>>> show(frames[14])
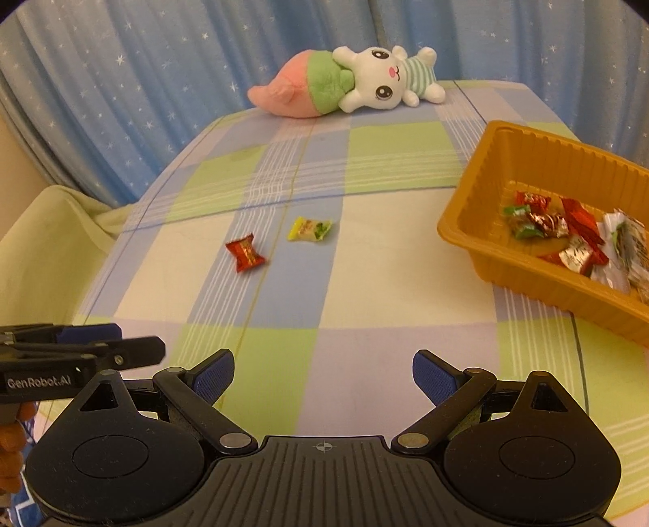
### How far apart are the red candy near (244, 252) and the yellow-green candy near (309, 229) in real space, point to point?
Straight line: 7.3 cm.

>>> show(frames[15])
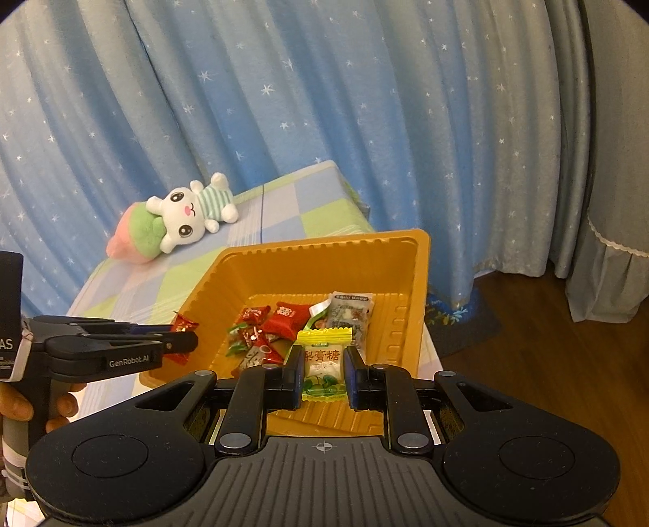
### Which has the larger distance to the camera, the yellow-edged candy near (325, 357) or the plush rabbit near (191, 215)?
The plush rabbit.

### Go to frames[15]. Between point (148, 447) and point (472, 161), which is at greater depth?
The farther one is point (472, 161).

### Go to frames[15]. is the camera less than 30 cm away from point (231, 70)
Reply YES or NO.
NO

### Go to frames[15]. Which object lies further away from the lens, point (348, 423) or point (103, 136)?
Point (103, 136) is further.

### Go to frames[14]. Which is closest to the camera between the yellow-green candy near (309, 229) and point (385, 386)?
Point (385, 386) is the nearer one.

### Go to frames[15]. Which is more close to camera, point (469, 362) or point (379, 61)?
Point (379, 61) is in front.

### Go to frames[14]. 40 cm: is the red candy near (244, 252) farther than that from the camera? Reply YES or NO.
NO

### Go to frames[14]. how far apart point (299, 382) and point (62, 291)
Best guess: 126.8 cm.

